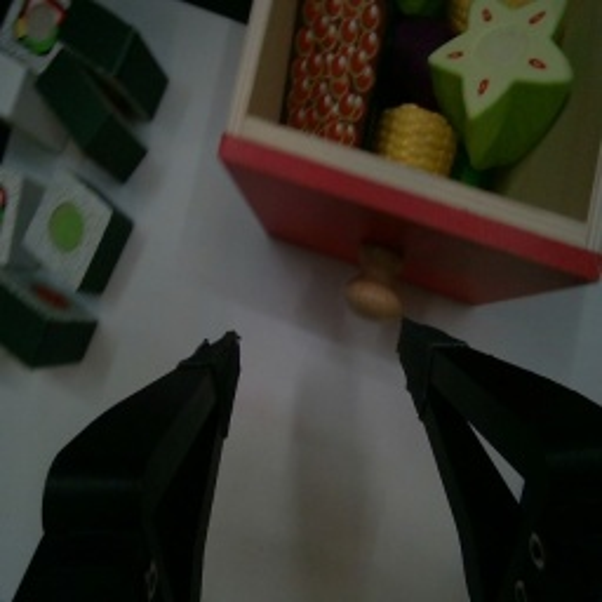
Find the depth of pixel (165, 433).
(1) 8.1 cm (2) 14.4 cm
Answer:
1
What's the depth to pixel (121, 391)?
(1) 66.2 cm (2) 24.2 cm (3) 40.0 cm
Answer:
2
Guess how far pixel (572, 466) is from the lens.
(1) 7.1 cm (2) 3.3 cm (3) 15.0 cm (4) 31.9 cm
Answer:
1
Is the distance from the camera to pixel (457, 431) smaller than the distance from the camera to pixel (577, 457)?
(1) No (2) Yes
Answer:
1
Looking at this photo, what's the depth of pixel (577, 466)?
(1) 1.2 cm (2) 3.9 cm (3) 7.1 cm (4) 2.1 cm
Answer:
3
